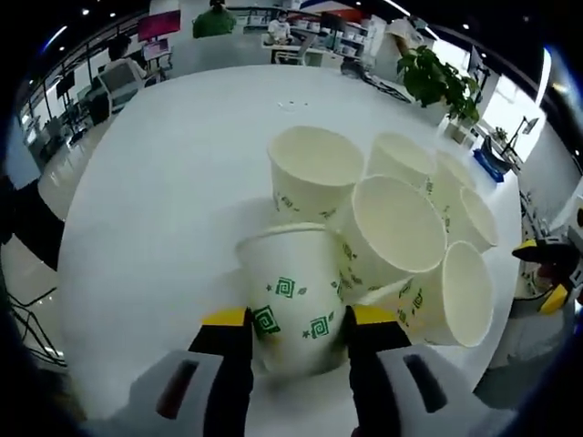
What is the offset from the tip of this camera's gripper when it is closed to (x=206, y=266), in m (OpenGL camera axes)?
(-0.076, 0.011, -0.027)

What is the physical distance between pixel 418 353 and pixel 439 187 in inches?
8.07

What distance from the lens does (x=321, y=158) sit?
0.136 metres

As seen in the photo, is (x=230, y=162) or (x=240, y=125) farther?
(x=240, y=125)

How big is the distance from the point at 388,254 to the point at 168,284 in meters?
0.172

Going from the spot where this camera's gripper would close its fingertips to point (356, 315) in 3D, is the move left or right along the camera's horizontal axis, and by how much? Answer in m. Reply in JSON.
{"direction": "right", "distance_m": 0.035}

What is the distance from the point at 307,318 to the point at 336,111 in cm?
43.3

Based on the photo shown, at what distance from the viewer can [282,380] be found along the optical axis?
0.107 m

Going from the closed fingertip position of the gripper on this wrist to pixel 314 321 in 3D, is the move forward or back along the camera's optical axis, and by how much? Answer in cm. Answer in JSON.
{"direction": "back", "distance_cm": 3.6}

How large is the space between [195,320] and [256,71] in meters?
0.819

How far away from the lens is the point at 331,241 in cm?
11.0

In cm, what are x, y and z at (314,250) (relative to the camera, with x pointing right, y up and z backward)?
(0.9, -1.6, -10.2)

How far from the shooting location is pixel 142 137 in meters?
0.257

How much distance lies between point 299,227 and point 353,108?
0.460 metres

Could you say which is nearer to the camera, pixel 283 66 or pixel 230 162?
pixel 230 162

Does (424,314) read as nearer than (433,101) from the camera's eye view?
Yes

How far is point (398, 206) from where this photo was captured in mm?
124

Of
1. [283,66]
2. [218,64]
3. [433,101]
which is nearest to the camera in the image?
[433,101]

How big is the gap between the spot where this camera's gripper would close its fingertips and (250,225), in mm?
85

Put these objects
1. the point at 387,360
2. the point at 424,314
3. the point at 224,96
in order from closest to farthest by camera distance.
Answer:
1. the point at 387,360
2. the point at 424,314
3. the point at 224,96

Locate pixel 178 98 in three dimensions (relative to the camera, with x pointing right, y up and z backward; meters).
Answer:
(-0.321, 0.331, -0.375)

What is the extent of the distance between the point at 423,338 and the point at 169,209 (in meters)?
0.257

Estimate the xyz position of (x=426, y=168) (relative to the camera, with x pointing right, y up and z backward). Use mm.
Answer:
(129, 52, -157)

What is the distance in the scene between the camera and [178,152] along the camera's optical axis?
23.6 centimetres

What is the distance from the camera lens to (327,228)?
111mm

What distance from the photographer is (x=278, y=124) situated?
0.309 meters

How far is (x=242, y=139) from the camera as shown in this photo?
0.876 feet
